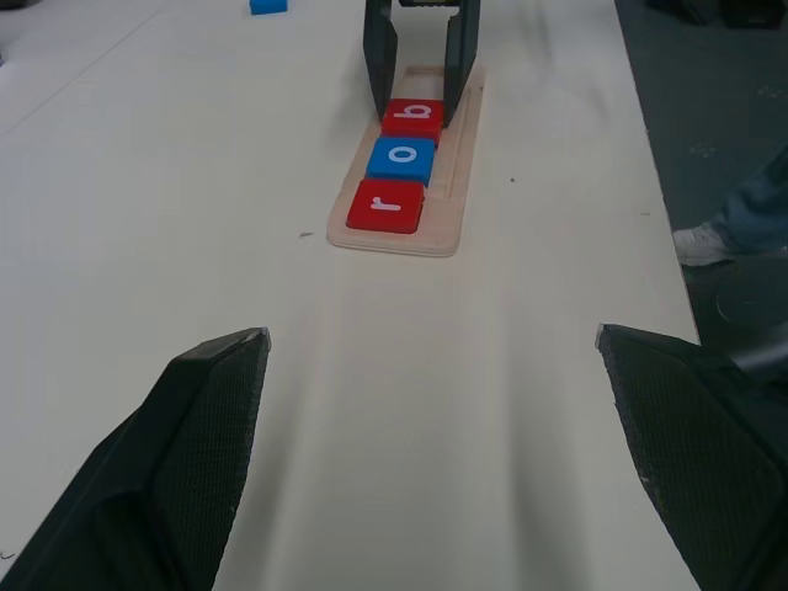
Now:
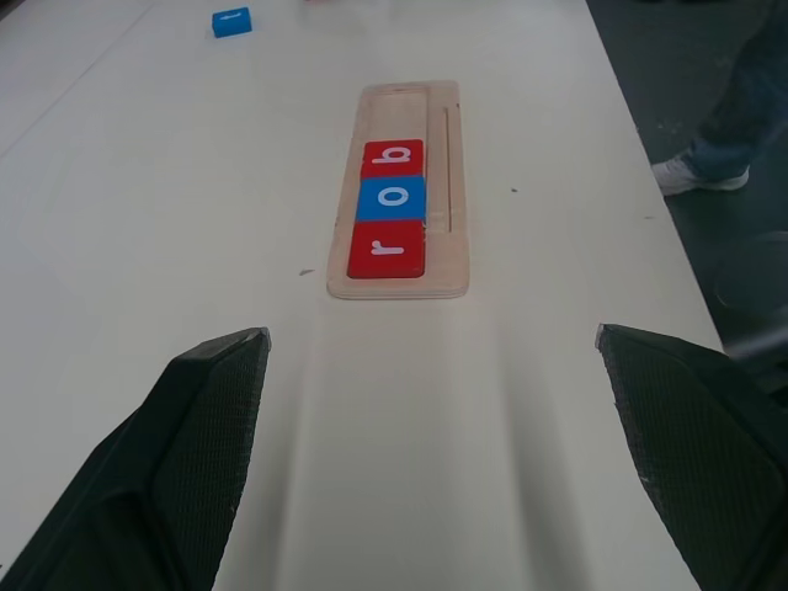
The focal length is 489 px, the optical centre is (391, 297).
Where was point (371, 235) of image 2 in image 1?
[374, 190]
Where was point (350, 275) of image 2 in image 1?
[348, 224]
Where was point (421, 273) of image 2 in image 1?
[413, 231]
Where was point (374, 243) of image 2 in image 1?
[375, 198]
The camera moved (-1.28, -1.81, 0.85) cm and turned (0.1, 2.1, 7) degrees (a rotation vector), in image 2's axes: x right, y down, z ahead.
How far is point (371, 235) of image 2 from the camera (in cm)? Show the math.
Match in image 1: (374, 190)
Lens distortion: small
Without the rotation = (374, 190) rotated by (-0.1, -2.1, -7) degrees = (343, 195)
Parallax in y = 195 - 235 = -40 px
Pixels from centre = 195 - 297 = -102 px
Depth = (focal length × move down - pixels from centre × move ahead) / parallax = (489 × (-1.81) - (-102) × 0.85) / (-40) = (-885.09 - (-86.7)) / (-40) = -798.39 / (-40) = 20.0 cm
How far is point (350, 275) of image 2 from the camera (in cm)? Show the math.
Match in image 1: (348, 224)
Lens distortion: small
Without the rotation = (348, 224) rotated by (-0.1, -2.1, -7) degrees = (321, 231)
Parallax in y = 231 - 275 = -44 px
Pixels from centre = 231 - 297 = -66 px
Depth = (focal length × move down - pixels from centre × move ahead) / parallax = (489 × (-1.81) - (-66) × 0.85) / (-44) = (-885.09 - (-56.1)) / (-44) = -828.99 / (-44) = 18.8 cm
